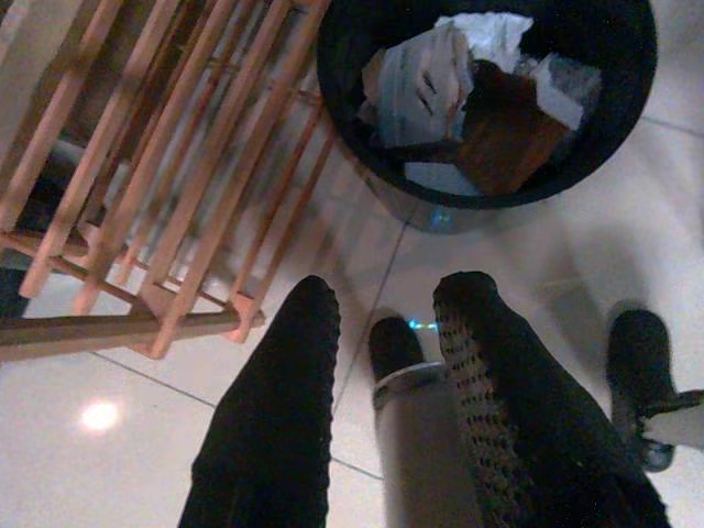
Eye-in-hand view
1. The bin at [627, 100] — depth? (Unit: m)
Approx. 0.375m
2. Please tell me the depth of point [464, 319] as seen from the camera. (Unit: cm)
Approx. 8.3cm
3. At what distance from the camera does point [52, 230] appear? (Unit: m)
Approx. 0.349m
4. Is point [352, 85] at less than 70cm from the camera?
Yes
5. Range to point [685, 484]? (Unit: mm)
Approx. 566mm
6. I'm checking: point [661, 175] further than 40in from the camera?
No
